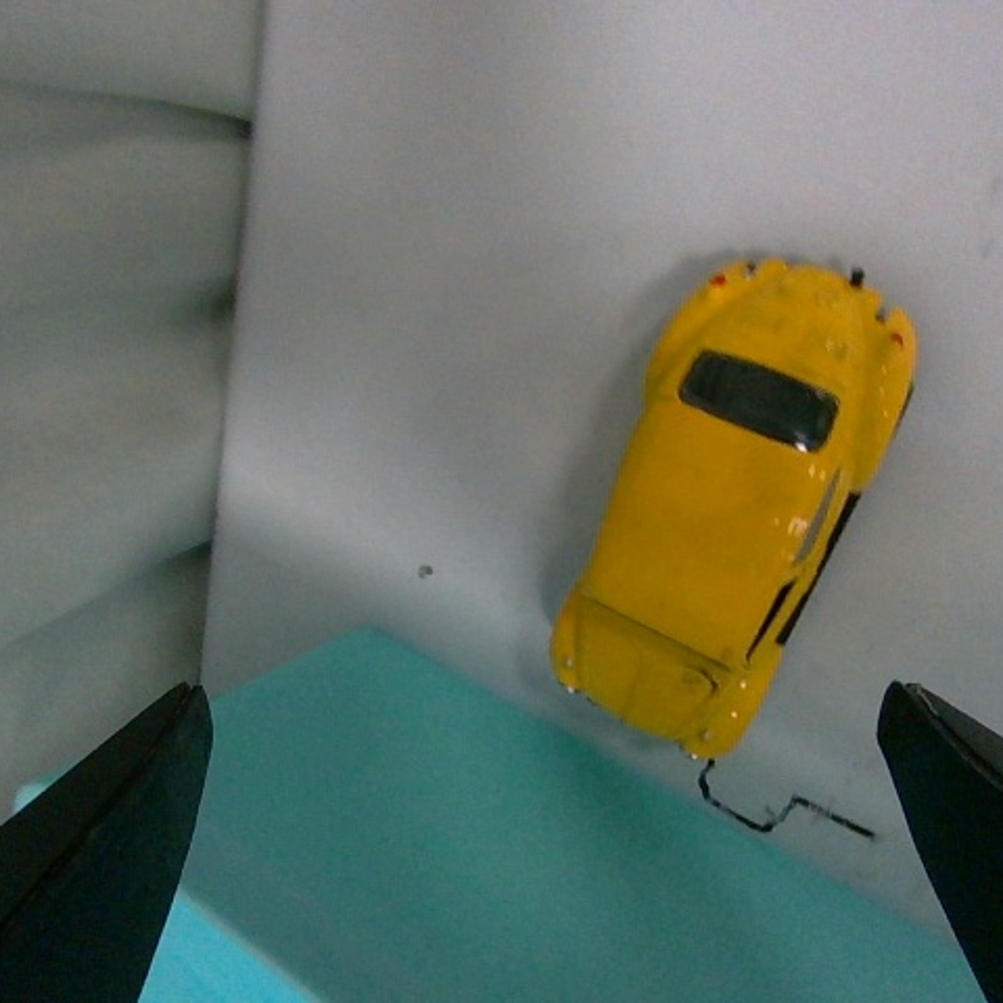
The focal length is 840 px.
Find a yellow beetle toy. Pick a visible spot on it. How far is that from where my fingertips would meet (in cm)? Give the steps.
Where the fingertips would meet: pixel (530, 689), depth: about 10.2 cm
Yellow beetle toy: pixel (738, 502), depth: about 14.4 cm
Ahead = object depth - fingertip depth = 14.4 - 10.2 = 4.2 cm
Right of the fingertips: about 4.0 cm
Down from the fingertips: about -2.3 cm
Straight-line distance = sqrt(ahead^2 + right^2 + down^2) = sqrt(4.2^2 + 4.0^2 + (-2.3)^2) = 6.2 cm
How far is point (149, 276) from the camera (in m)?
0.228
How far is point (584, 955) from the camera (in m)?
0.156
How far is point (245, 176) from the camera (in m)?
0.238
